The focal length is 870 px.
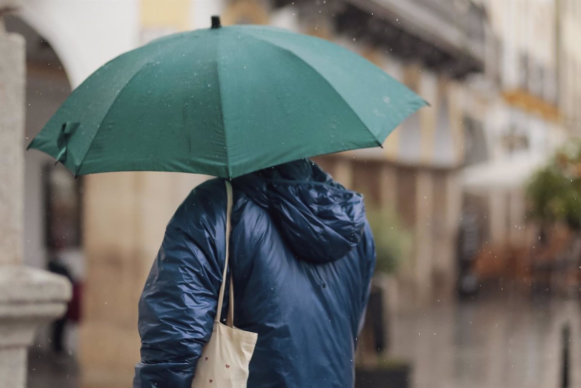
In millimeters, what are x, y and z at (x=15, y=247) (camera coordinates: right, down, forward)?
(-815, 158, 2568)

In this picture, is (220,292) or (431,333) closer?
(220,292)

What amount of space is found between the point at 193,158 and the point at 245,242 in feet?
0.93

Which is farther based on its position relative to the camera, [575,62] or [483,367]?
[575,62]

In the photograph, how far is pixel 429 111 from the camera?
739 inches

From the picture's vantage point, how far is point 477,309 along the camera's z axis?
1792 centimetres

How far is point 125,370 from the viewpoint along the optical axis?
9414 mm

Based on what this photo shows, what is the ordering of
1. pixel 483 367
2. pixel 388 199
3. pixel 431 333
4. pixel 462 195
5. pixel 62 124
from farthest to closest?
1. pixel 462 195
2. pixel 388 199
3. pixel 431 333
4. pixel 483 367
5. pixel 62 124

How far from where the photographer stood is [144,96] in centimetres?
267

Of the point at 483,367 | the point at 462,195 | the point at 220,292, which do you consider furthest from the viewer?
the point at 462,195

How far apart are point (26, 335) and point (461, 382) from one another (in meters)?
7.49

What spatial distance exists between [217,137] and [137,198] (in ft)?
23.5

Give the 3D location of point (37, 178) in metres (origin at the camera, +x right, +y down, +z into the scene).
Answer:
(-3.57, -0.22, 12.25)

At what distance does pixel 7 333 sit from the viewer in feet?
8.18

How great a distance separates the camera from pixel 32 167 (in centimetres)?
1212

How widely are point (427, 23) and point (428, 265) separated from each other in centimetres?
539

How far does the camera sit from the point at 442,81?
19359mm

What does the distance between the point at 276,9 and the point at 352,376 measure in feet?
34.2

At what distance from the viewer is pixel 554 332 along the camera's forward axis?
45.5ft

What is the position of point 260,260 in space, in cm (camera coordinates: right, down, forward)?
(-9, 19, 247)

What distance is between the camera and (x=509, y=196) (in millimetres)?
25766

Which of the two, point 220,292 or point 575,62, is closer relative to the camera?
point 220,292

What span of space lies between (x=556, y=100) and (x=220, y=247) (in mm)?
24249
